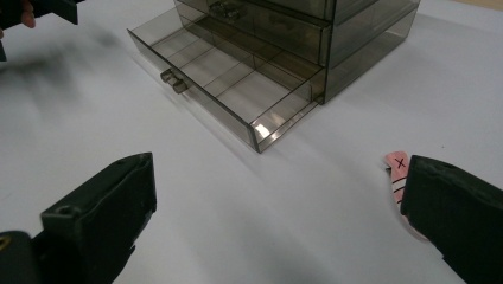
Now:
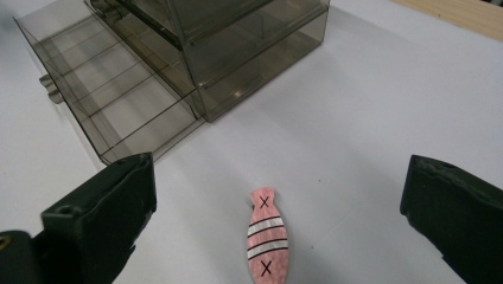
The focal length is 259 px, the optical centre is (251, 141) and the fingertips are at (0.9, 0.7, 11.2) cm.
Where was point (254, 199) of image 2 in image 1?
[389, 161]
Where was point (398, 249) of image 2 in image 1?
out of view
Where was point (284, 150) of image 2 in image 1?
[399, 124]
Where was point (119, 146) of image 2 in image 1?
[255, 122]
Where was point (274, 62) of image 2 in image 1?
[367, 55]
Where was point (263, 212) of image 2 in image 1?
[402, 172]
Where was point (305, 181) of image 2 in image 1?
[429, 148]
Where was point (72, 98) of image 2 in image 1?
[196, 86]
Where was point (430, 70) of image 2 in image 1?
out of view
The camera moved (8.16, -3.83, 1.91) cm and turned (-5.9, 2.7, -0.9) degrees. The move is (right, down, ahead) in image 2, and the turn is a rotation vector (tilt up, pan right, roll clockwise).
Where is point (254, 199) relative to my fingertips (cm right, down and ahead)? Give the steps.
Same point in image 1: (389, 161)
Lens distortion: small
Corrected for the turn = (389, 161) rotated by (5.9, -2.7, 0.9) degrees = (373, 136)
Shift in x = 373 - 254 = 119 px
Pixels from centre = 373 - 251 = 122 px
Depth = (focal length * move right - pixels from centre * move ahead) / shift = (259 * 8.16 - 122 * 1.91) / 119 = (2113.44 - 233.02) / 119 = 1880.42 / 119 = 15.8 cm
Right of the camera = (x - centre x) * depth / focal length = (254 - 251) * 15.8 / 259 = 0.2 cm
Down from the camera = (y - centre y) * depth / focal length = (199 - 141) * 15.8 / 259 = 3.5 cm
Offset = (right, down, depth) - fingertips = (0.2, 3.5, 15.8) - (0.9, 0.7, 11.2) = (-0.7, 2.8, 4.6) cm
Is that point where the fingertips would close? no
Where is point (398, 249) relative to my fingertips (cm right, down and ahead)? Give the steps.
Same point in image 1: out of view, so can't triangulate
Estimated depth ~ 14.2 cm
Right of the camera = (x - centre x) * depth / focal length = (398 - 251) * 14.2 / 259 = 8.1 cm
Down from the camera = (y - centre y) * depth / focal length = (249 - 141) * 14.2 / 259 = 5.9 cm
Offset = (right, down, depth) - fingertips = (8.1, 5.9, 14.2) - (0.9, 0.7, 11.2) = (7.2, 5.2, 3.0) cm
Is that point where the fingertips would close? no
